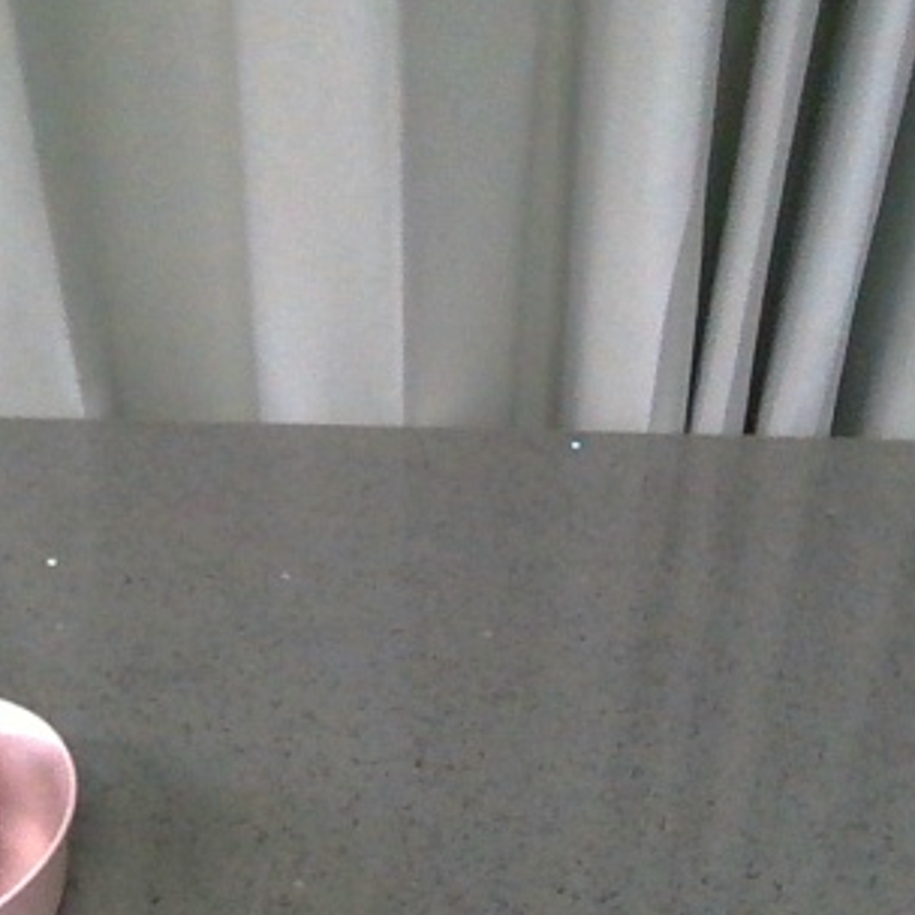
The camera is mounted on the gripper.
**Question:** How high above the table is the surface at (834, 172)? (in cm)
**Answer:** Its height is 15.7 centimetres.

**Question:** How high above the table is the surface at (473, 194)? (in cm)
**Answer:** Its height is 13.6 centimetres.

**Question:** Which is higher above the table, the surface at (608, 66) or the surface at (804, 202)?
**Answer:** It's the surface at (608, 66).

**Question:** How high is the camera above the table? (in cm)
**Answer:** The camera is at 30.7 centimetres.

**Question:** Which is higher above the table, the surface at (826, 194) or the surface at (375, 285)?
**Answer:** The surface at (826, 194) is higher.

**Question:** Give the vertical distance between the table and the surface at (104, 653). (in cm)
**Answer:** It's 0.0 centimetres up.

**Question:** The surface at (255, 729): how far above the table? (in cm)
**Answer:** It's 0.0 centimetres up.

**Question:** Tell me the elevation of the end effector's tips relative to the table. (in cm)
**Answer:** The drop is 23.3 centimetres.

